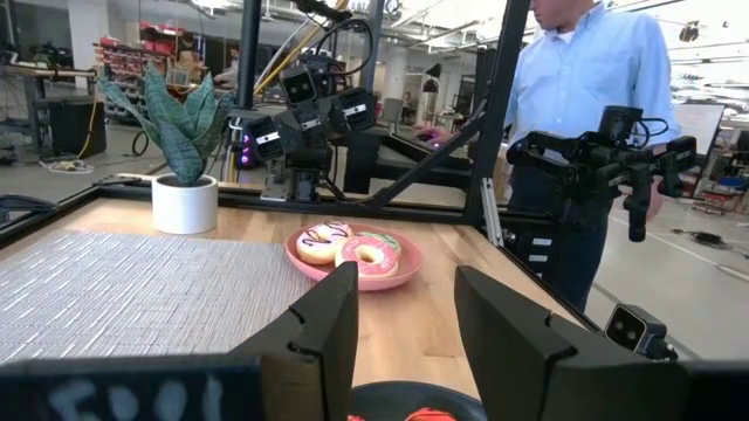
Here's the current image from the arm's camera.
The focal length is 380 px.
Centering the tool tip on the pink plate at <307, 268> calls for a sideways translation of 4 inches left.
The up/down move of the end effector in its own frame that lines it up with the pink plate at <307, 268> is 7 inches down.
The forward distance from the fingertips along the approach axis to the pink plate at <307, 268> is 13 inches.
